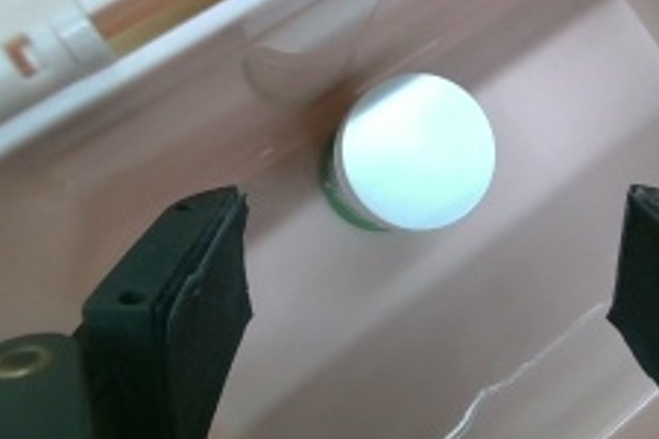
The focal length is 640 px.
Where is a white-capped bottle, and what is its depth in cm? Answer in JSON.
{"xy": [414, 153], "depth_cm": 15.8}
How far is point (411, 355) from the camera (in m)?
0.210
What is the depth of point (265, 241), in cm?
20.4
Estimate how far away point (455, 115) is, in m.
0.161
